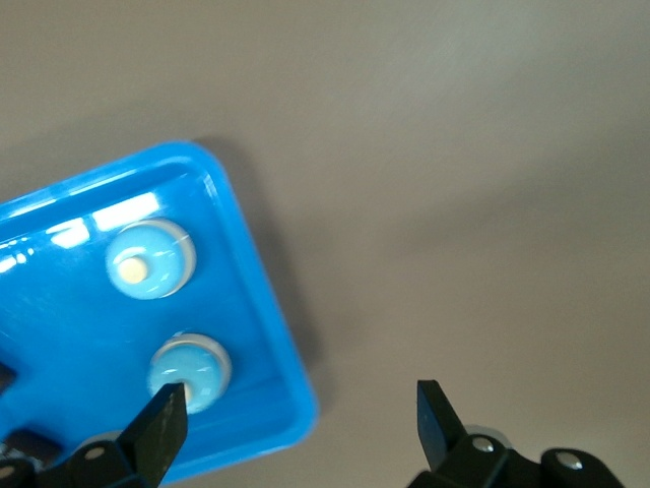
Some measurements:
The straight-line distance between the gripper tips and the bright blue tray located at (79, 341) is 27.3 cm.
